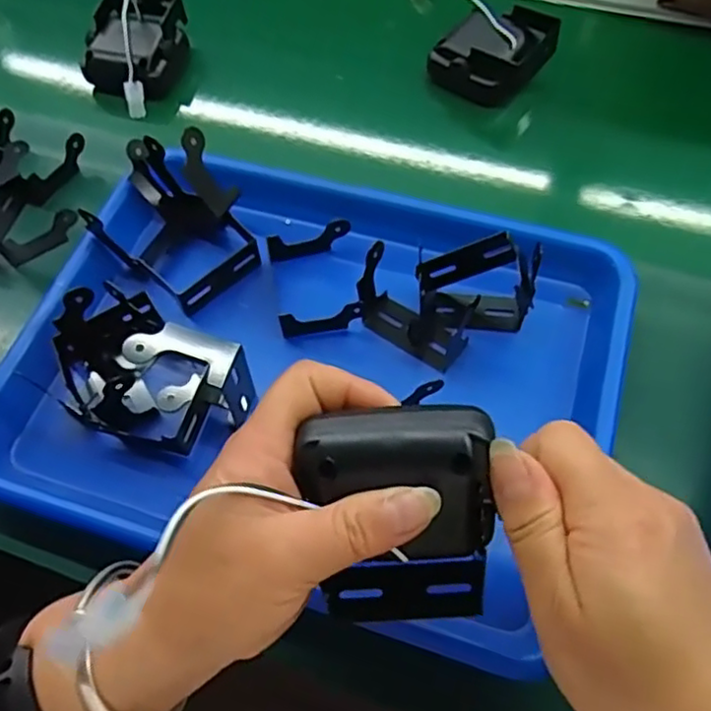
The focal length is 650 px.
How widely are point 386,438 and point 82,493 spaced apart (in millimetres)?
213

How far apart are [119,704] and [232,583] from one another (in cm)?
6.3

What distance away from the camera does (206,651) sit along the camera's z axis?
21.4 cm

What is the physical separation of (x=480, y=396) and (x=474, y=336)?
0.135ft

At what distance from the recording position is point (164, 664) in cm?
21.9

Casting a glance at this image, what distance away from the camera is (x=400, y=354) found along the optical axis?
0.389 meters

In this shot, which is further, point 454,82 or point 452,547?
point 454,82

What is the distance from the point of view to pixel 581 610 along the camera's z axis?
0.641ft

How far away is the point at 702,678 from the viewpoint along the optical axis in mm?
190

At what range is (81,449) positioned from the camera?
36.7 centimetres

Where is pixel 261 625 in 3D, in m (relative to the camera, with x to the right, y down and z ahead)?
(-0.031, 0.088, 0.212)

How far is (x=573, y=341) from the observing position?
38.4 cm

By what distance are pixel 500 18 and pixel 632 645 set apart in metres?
0.466

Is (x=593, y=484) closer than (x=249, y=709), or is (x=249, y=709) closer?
(x=593, y=484)

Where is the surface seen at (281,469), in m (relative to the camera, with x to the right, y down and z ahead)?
(-0.026, 0.040, 0.228)

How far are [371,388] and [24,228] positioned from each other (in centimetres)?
33.0

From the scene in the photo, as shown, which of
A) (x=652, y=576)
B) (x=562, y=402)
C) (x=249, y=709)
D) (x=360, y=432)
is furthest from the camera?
(x=249, y=709)

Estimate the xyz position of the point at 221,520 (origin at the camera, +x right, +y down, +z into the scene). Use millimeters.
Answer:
(-44, 55, 214)

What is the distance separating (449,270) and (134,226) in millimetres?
209

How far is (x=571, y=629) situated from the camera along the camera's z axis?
198mm

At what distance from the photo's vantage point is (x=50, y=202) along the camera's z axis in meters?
0.461

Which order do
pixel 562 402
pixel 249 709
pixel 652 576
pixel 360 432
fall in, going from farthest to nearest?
pixel 249 709 → pixel 562 402 → pixel 360 432 → pixel 652 576

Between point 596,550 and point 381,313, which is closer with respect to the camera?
point 596,550
